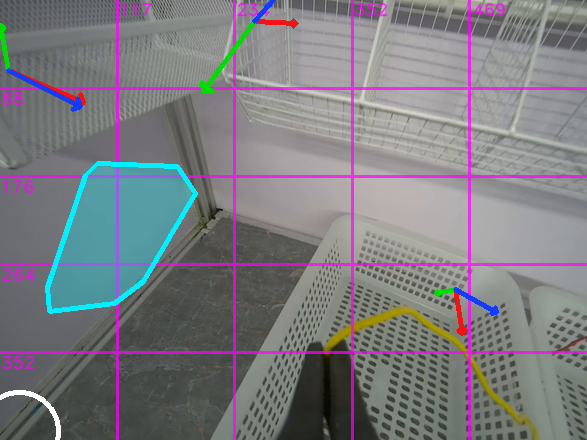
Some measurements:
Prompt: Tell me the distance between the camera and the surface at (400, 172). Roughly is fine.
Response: ~38 cm.

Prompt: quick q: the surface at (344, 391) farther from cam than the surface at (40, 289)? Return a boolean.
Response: False

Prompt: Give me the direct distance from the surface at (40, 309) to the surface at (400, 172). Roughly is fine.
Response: ~52 cm.

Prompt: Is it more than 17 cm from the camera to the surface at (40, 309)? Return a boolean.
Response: True

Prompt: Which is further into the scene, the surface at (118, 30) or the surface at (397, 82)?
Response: The surface at (397, 82).

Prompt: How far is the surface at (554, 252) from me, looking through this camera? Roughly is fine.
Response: ~35 cm.

